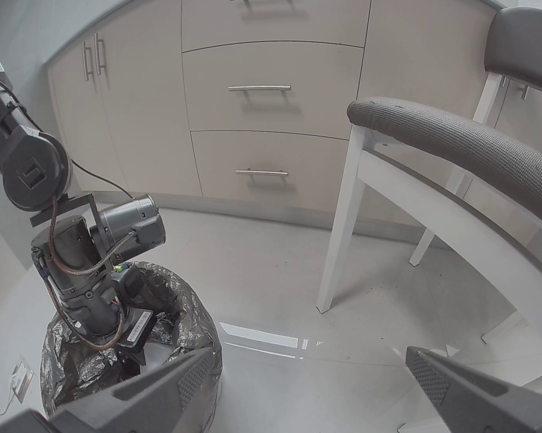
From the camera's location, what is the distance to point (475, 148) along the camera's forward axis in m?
0.093

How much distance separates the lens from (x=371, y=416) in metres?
0.240

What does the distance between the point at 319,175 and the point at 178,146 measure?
447mm

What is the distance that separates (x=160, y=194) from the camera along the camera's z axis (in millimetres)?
846

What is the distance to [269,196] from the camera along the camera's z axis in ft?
2.130

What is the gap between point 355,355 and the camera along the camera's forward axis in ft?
1.159

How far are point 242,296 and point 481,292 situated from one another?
78.9 centimetres

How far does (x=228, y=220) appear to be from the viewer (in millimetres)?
791

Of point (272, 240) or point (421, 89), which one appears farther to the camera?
point (272, 240)

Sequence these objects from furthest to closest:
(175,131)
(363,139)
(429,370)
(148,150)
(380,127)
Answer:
(148,150) → (175,131) → (363,139) → (380,127) → (429,370)

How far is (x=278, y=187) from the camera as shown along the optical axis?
24.48 inches

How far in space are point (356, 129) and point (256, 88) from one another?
32.3cm

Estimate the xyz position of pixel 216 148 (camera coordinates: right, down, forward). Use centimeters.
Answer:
(-16.3, -20.3, 60.1)

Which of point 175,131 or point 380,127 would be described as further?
point 175,131

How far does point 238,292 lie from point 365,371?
1.196 ft

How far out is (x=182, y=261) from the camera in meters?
0.619

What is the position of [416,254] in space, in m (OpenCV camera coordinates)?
(0.461, 0.111, 0.539)

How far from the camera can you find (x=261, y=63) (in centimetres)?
44.0

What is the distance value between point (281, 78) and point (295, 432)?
745mm

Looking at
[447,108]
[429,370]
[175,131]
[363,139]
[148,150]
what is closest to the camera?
[429,370]

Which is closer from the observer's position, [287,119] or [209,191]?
[287,119]

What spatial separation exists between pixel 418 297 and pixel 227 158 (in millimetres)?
696

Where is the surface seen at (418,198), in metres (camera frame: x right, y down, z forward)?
(0.141, -0.022, 0.168)
